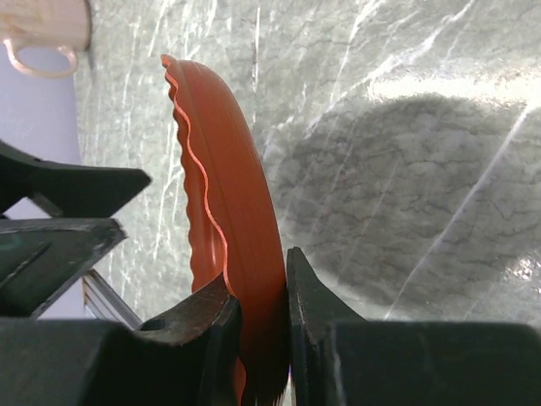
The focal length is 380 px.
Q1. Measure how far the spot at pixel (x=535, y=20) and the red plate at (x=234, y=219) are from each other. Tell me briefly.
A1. Somewhere around 0.153 meters.

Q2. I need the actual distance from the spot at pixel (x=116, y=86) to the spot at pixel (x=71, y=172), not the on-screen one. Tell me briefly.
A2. Close to 0.282 meters.

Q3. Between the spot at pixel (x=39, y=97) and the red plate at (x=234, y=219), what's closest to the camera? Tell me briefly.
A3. The red plate at (x=234, y=219), it seems.

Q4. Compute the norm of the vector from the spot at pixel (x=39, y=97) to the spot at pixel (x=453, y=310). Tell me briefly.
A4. ~0.716 meters

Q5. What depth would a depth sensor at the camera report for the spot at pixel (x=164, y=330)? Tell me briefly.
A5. The spot at pixel (x=164, y=330) sits about 0.070 meters away.

